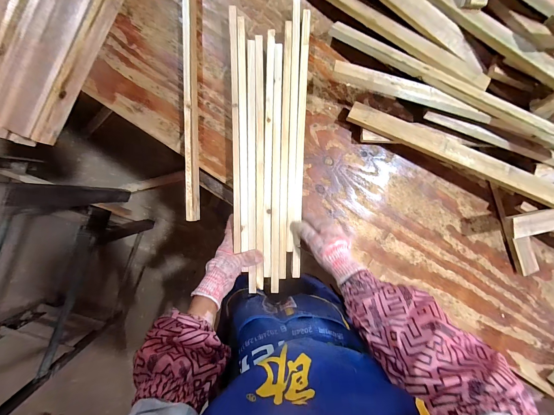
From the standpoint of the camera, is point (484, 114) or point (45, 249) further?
point (45, 249)

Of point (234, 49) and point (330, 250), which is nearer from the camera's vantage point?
point (330, 250)

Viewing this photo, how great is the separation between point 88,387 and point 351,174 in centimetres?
166.5

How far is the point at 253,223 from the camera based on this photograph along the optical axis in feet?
1.600

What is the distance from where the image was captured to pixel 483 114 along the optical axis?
443 millimetres

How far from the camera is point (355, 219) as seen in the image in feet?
1.744

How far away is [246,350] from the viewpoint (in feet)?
1.303

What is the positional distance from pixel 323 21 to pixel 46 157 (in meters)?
1.302

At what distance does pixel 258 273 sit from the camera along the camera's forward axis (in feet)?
1.610

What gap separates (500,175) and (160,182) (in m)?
1.188

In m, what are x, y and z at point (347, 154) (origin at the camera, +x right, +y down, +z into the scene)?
(0.152, -0.116, 0.526)

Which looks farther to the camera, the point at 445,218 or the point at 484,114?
the point at 445,218

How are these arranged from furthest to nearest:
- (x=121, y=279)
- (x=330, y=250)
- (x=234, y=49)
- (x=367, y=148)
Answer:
1. (x=121, y=279)
2. (x=367, y=148)
3. (x=234, y=49)
4. (x=330, y=250)

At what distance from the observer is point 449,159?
468 mm

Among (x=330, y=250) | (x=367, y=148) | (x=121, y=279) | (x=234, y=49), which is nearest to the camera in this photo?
(x=330, y=250)

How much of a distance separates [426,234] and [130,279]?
48.55 inches

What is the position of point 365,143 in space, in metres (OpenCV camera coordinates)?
(0.186, -0.135, 0.512)

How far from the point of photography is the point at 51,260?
1218 mm

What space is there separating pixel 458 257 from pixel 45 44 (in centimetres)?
92.5

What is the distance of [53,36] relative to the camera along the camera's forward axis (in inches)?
17.57

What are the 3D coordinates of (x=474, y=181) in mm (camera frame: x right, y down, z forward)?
(437, -58, 539)

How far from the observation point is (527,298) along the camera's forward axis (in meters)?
0.547

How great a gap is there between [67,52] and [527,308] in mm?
1089
